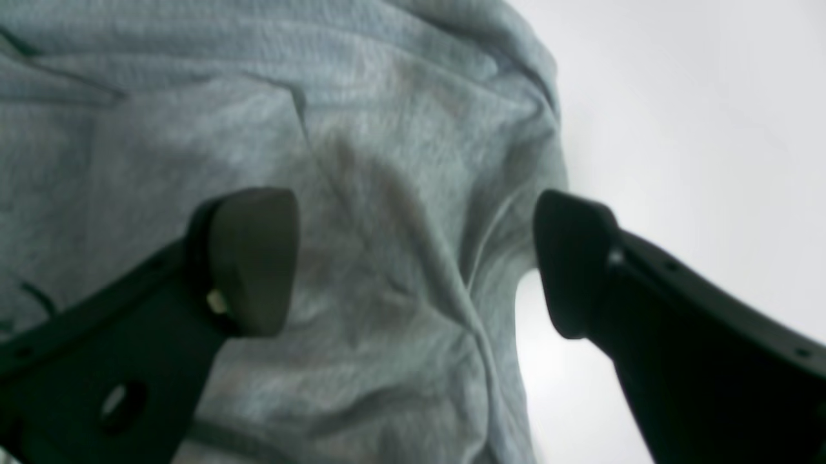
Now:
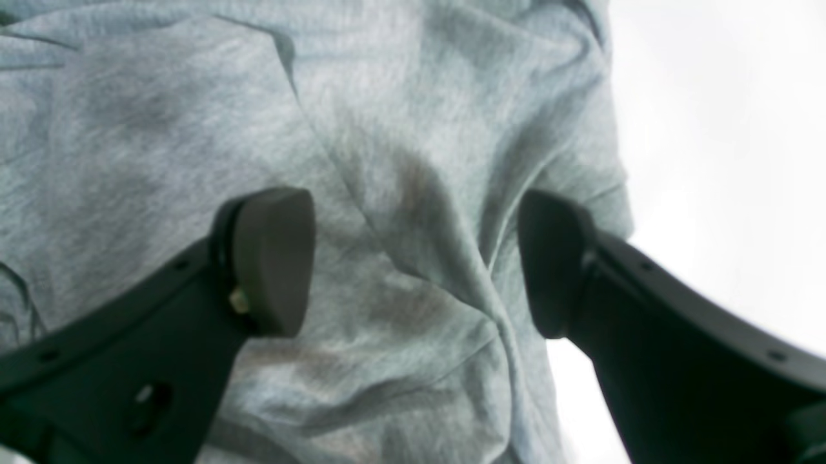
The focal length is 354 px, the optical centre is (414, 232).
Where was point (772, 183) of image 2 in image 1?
[700, 214]
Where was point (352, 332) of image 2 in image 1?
[354, 345]
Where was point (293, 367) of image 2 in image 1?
[300, 378]
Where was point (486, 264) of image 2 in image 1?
[466, 284]
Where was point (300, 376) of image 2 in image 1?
[306, 386]
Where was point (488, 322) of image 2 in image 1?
[468, 335]
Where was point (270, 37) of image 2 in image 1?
[288, 92]
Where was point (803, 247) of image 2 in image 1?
[729, 268]
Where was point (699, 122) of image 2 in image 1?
[638, 164]
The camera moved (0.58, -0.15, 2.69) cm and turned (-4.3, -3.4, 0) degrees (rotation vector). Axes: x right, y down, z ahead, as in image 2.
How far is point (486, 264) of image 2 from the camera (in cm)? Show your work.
Same point in image 1: (466, 284)
Lens distortion: small
With the camera's turn undone = (466, 284) rotated by (4.3, 3.4, 0) degrees = (487, 258)
Disparity in y = 258 − 264 = -6 px, too small to triangulate
Depth ≈ 16.2 cm
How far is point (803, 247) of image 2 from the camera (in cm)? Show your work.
Same point in image 1: (729, 268)
Lens distortion: too large to triangulate
Depth ≈ 18.9 cm
